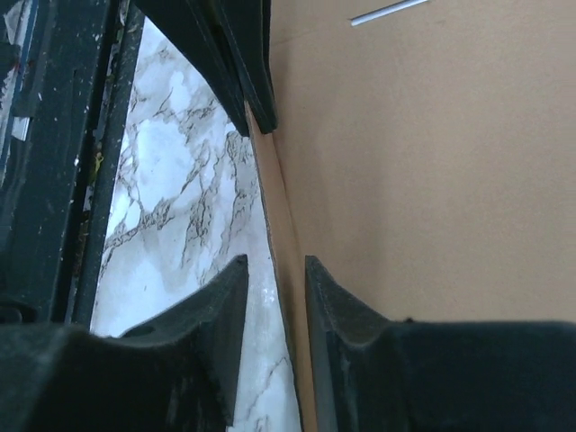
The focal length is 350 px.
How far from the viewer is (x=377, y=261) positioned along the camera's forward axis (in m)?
0.18

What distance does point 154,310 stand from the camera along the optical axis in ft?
0.67

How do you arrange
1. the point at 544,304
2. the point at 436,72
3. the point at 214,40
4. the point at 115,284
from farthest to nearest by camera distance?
the point at 115,284
the point at 436,72
the point at 544,304
the point at 214,40

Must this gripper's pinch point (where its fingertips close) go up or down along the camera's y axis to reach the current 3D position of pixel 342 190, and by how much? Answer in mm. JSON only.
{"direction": "up", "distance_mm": 35}

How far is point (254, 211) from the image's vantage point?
19.8cm

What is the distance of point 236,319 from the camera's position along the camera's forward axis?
0.350 feet

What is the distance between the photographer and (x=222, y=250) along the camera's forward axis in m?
0.20

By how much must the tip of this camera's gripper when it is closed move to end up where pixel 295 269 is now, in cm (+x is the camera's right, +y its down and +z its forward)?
(0.8, 0.6, 3.0)

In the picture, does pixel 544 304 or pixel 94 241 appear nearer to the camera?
pixel 544 304

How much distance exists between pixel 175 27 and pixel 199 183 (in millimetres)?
105

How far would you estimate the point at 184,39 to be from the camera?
0.380 ft

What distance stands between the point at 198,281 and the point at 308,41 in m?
0.15

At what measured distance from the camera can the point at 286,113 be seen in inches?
7.89

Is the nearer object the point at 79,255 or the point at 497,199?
the point at 497,199

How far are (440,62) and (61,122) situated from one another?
241 mm

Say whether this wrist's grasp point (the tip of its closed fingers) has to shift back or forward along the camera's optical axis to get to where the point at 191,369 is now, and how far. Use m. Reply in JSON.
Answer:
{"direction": "back", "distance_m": 0.088}

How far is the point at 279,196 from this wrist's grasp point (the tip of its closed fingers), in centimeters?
4.6

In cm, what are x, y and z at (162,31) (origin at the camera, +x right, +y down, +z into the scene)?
(-4.1, -6.0, 11.2)

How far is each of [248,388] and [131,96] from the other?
191 millimetres

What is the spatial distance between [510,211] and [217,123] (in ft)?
0.54

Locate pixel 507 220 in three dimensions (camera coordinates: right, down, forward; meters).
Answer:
(0.105, 0.001, 0.169)

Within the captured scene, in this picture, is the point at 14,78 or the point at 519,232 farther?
the point at 14,78

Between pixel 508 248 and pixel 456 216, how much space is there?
1.08 inches

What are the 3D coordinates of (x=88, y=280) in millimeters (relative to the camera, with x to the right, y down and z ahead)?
(-133, 41, 230)

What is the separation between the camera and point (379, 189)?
18.4 centimetres

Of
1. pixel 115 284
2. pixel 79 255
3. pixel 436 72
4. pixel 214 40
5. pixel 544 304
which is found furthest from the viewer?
pixel 79 255

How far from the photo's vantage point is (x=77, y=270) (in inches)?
9.21
